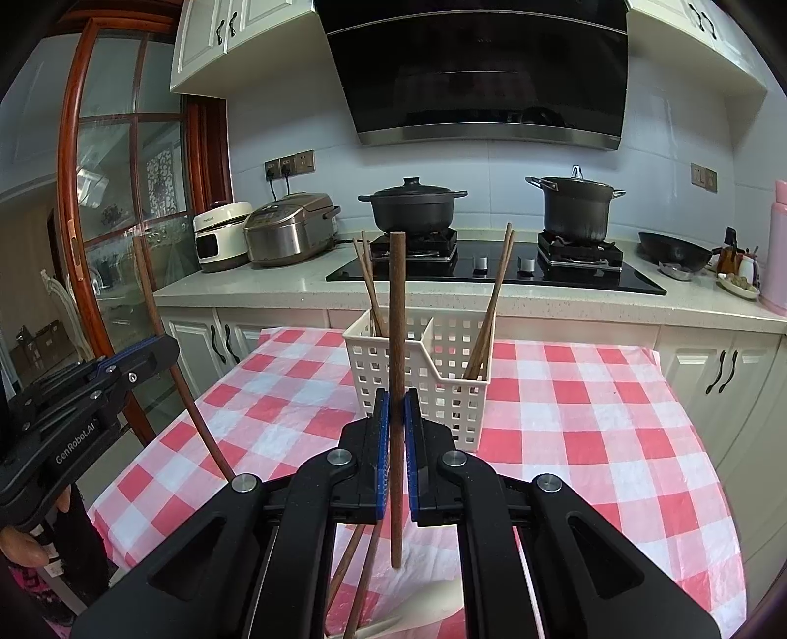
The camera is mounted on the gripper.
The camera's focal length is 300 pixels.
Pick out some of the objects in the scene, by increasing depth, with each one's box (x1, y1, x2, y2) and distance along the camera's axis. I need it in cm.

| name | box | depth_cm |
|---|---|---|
| white plastic utensil basket | [343, 308, 495, 452] | 36.0 |
| black cooking pot | [526, 166, 626, 244] | 60.5 |
| black gas stove | [326, 230, 666, 295] | 66.7 |
| black cooking pot | [359, 177, 468, 234] | 71.4 |
| silver rice cooker | [244, 193, 340, 267] | 84.5 |
| white rice cooker | [193, 202, 253, 273] | 92.2 |

